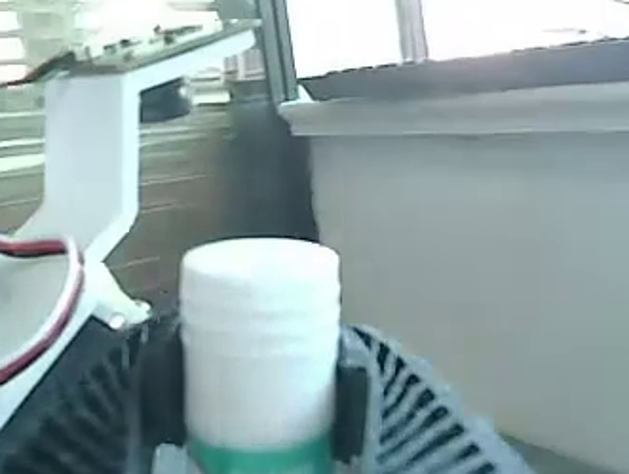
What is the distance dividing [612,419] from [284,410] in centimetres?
54.4

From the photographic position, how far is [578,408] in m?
0.625

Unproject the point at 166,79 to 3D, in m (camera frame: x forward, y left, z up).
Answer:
(0.175, 0.031, 0.033)

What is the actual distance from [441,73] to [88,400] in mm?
511

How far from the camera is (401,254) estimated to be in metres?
0.731

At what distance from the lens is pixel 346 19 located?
799mm

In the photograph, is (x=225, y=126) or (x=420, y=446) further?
(x=225, y=126)

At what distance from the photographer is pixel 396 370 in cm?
11.6

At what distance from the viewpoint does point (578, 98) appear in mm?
506

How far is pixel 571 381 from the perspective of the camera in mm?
625

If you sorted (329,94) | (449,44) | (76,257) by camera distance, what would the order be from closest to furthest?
1. (76,257)
2. (329,94)
3. (449,44)

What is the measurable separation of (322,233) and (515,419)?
25.1 cm

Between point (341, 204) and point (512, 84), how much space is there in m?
0.267

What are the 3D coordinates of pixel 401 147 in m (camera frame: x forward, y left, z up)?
(0.686, -0.070, 0.072)

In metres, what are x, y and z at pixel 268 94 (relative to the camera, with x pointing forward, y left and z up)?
(0.769, 0.041, 0.129)

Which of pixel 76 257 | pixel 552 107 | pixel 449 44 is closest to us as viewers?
pixel 76 257

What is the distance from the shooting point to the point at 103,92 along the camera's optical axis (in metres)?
0.172

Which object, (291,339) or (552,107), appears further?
(552,107)

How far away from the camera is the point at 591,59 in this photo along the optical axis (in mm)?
491

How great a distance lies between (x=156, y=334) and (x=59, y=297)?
0.130 feet

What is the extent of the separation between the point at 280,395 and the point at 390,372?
0.015 meters

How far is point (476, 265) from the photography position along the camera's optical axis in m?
0.664
